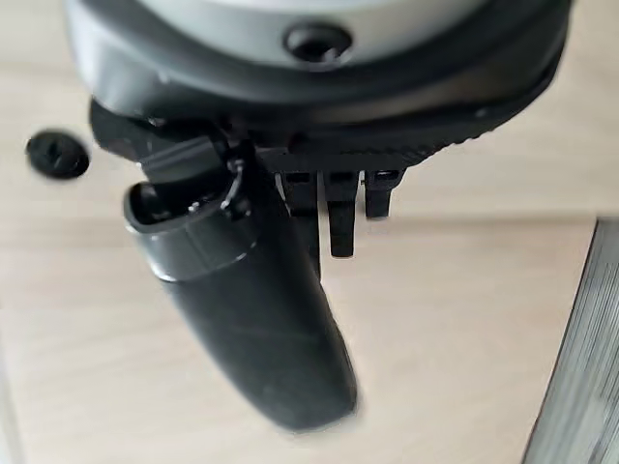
**I'd like to know which is nearer the camera: pixel (x=211, y=71) or pixel (x=76, y=226).
[A] pixel (x=76, y=226)
[B] pixel (x=211, y=71)**
B

**What is the depth value of pixel (x=314, y=196)?
[A] 61 mm
[B] 135 mm
[C] 90 mm
[D] 41 mm**
B

**depth of pixel (x=322, y=296)
[A] 17 mm
[B] 165 mm
[C] 78 mm
[D] 37 mm**
C

**From the camera's viewpoint, is pixel (x=257, y=257) closer in than pixel (x=73, y=83)?
[A] No
[B] Yes**
B

**What distance is pixel (x=276, y=330) from the camera at?
[A] 106 mm
[B] 68 mm**
B

**How far do you reckon pixel (x=314, y=196) is from pixel (x=73, y=83)?
[A] 278 mm
[B] 142 mm**
B

